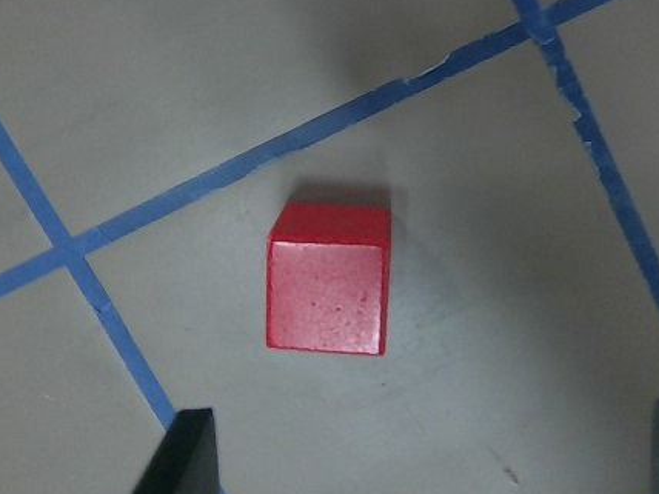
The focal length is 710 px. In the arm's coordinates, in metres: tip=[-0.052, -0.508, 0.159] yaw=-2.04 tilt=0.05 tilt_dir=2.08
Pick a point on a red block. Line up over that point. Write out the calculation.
Red block: at (327, 250)
Where the gripper would land: (414, 231)
Error right in the picture: about -0.034 m
Error up in the picture: about 0.006 m (measured parallel to the ground, though from here the point appears below the landing spot)
Picture right, in the arm's axes = (cos(yaw), sin(yaw)) = (cos(-2.04), sin(-2.04)) = (-0.452, -0.892)
Picture up, in the arm's axes = (-sin(yaw), cos(yaw)) = (0.892, -0.452)
Move = error right * picture right + error up * picture up = -0.034 * (-0.452, -0.892) + 0.006 * (0.892, -0.452) = (0.021, 0.028) m
Goal = tip + move = (-0.052, -0.508) + (0.021, 0.028) = (-0.031, -0.480) m
Length of the move = sqrt(0.021^2 + 0.028^2) = 0.035 m
Lined up to begin with (within 0.02 m)? 0.035 >= 0.02, so no
